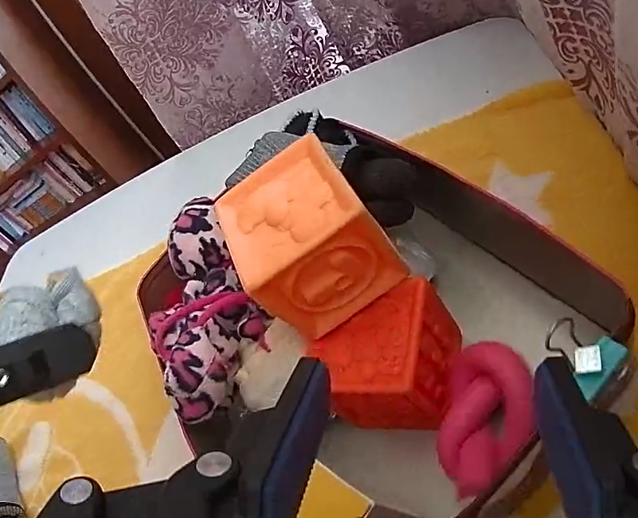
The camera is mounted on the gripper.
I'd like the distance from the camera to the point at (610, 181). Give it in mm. I'd say 242 millimetres.
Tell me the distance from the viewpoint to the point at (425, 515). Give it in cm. 19.5 centimetres.
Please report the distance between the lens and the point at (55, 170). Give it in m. About 1.430 metres from the camera.
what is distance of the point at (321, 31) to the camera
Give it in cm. About 53.5 centimetres.
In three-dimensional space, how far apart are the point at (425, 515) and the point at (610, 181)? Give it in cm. They're about 20.7 centimetres apart.
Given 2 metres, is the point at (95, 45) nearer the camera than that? Yes.
